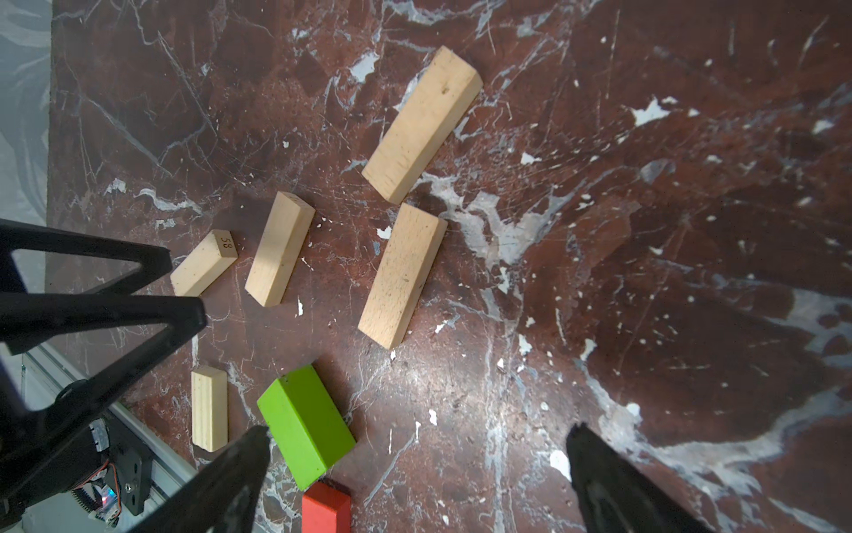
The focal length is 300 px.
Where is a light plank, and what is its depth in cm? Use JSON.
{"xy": [291, 215], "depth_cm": 20.3}
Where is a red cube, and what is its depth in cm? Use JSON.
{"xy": [326, 506], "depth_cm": 19.8}
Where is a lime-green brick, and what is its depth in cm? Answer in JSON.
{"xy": [315, 439], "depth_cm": 18.3}
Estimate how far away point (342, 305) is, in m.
0.205
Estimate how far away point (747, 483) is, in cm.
11.8
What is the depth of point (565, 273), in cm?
14.4
